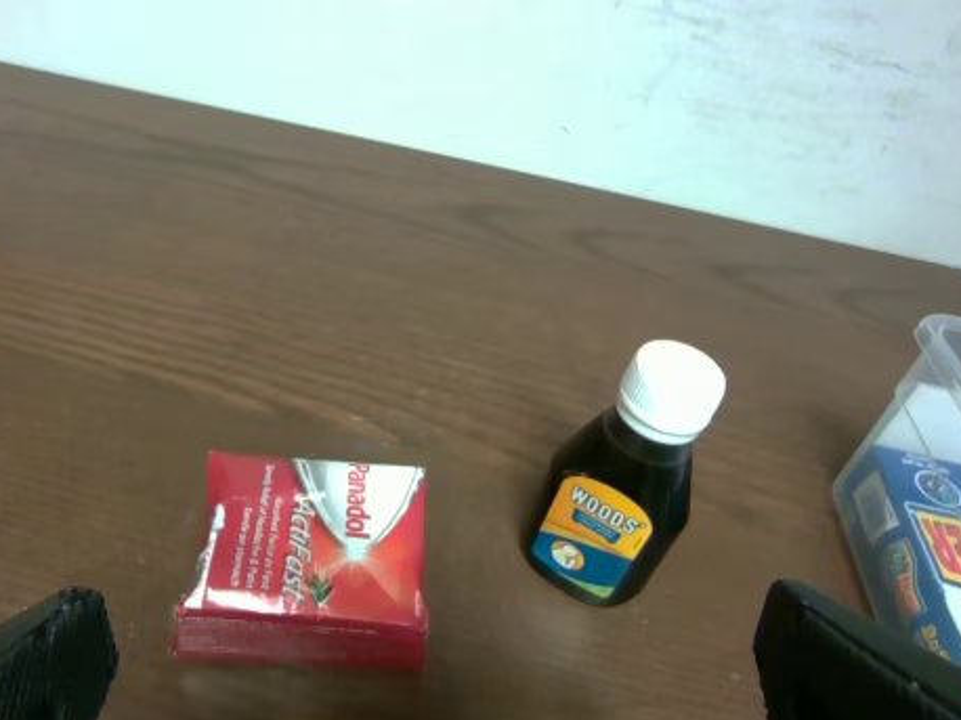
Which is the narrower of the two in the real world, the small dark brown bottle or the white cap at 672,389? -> white cap
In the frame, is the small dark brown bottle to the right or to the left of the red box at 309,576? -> right
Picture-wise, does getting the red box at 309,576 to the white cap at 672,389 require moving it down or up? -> up
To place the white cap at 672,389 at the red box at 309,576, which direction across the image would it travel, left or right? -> left
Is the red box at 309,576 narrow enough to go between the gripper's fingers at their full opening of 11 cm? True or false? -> true
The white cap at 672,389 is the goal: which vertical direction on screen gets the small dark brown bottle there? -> up
